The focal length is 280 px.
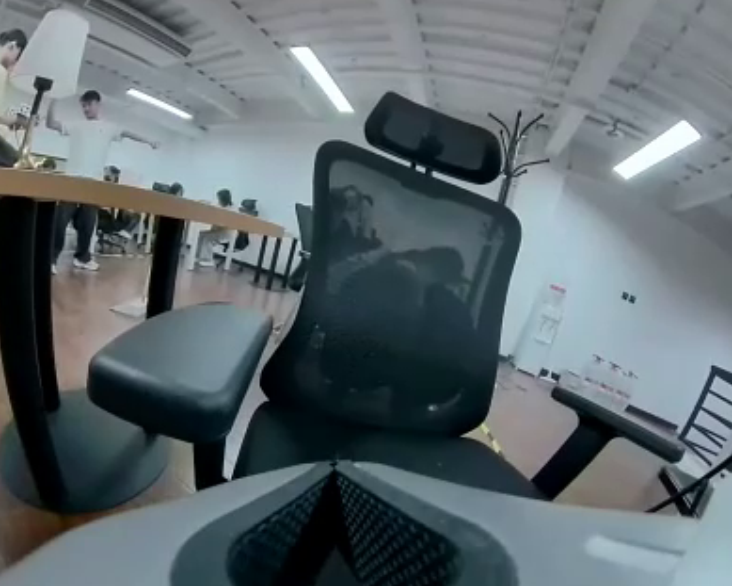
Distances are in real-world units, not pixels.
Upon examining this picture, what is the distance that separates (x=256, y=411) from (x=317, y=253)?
11.90 inches

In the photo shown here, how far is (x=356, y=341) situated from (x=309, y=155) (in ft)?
13.249

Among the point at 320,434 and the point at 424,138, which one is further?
the point at 424,138

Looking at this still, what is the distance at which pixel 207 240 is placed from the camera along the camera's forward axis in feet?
12.432

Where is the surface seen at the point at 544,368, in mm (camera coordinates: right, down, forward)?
(2290, 893, 3288)

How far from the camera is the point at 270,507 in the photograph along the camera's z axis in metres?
0.063

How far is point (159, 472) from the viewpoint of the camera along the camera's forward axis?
0.580 m

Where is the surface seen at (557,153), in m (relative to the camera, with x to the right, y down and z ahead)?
(2.354, -1.728, 3.084)

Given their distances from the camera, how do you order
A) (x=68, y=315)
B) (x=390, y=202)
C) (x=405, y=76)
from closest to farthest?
(x=390, y=202) < (x=68, y=315) < (x=405, y=76)

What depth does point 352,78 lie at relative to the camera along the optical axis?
10.489 feet

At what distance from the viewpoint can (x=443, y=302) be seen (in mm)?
589

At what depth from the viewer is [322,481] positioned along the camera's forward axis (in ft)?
0.281

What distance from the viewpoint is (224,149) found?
4.169 metres

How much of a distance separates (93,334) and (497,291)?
6.205 ft

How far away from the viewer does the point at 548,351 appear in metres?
3.276

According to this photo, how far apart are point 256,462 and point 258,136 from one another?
486.8 centimetres

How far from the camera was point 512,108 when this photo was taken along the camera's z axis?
304.1 centimetres

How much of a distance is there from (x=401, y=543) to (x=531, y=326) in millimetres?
3869

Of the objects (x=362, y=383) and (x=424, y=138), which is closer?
(x=362, y=383)

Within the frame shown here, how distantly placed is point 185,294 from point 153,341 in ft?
8.916

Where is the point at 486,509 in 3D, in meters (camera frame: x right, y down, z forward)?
(0.034, 0.055, 0.060)

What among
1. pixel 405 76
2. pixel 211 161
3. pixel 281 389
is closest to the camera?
pixel 281 389

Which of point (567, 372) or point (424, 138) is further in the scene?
point (567, 372)
